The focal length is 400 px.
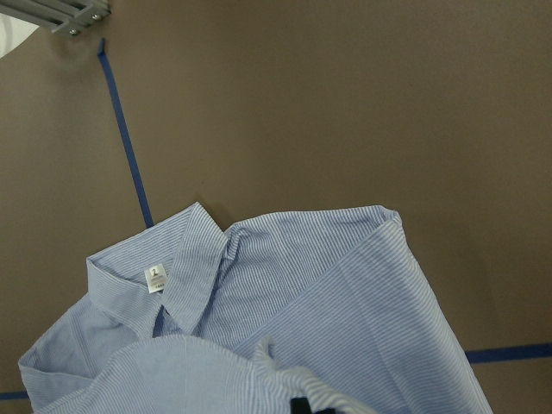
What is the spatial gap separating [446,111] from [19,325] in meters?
0.53

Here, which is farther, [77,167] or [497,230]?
[77,167]

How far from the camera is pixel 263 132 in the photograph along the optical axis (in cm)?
34.3

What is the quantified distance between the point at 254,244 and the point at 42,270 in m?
0.28

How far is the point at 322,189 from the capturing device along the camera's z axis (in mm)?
327

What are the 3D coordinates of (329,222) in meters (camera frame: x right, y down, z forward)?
(0.043, 0.013, 0.325)

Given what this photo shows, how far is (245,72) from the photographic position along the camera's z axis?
1.129 ft

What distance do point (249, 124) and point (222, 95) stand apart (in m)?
0.04

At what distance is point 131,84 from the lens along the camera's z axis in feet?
1.29

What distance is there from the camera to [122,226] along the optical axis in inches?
16.28

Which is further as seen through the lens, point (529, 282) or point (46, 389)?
point (46, 389)

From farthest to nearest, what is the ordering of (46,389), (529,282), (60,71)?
(46,389) → (60,71) → (529,282)

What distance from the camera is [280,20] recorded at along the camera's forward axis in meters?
0.33

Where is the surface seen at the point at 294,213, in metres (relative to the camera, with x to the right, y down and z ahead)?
(0.015, 0.007, 0.337)

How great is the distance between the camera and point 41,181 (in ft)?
1.49

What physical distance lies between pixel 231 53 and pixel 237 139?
0.245 ft

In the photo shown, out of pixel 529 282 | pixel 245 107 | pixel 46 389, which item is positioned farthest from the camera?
pixel 46 389

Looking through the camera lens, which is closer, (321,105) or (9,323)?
(321,105)

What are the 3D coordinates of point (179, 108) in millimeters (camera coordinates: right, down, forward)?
(-91, -91, 373)

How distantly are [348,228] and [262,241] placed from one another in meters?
0.08

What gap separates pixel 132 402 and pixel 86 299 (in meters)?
0.22

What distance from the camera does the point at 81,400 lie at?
10.95 inches

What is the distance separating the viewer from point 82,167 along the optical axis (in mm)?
427
